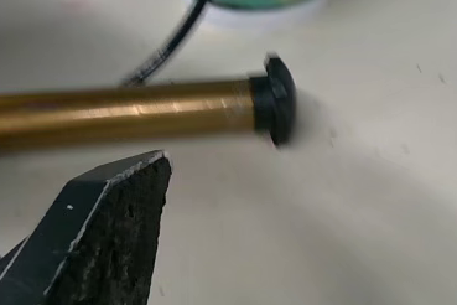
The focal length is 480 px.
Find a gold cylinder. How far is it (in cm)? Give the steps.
Position in the image: (20, 122)
Endpoints: (113, 89), (116, 140)
Apparent span = √((116 − 113)² + (140 − 89)²) = 51 px
Physical span ≈ 2.5 cm
Depth = focal length × physical span / apparent span = 480 × 2.5 / 51 = 23.5 cm
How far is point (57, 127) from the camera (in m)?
0.232
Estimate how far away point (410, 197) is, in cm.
22.5
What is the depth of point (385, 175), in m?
0.237
